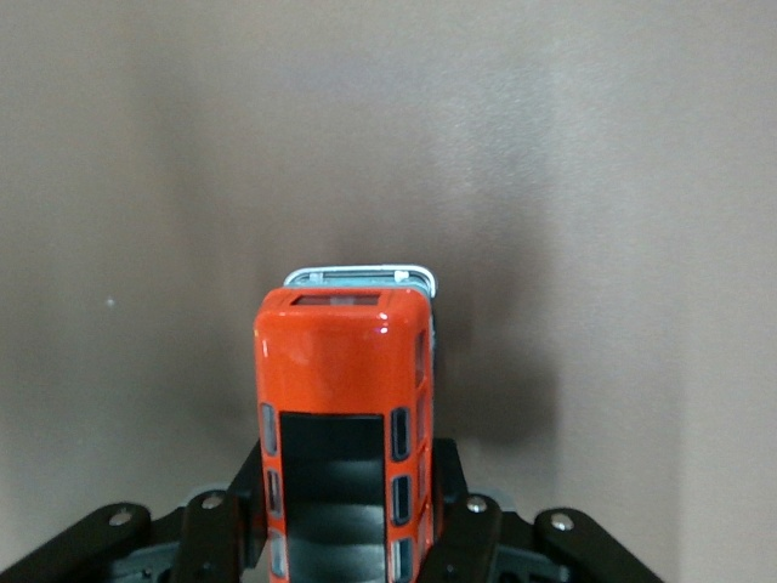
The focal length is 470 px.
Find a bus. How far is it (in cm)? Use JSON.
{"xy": [344, 334], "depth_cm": 11.5}
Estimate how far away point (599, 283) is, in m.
0.155
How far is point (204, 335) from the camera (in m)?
0.176
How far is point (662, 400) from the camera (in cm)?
15.9
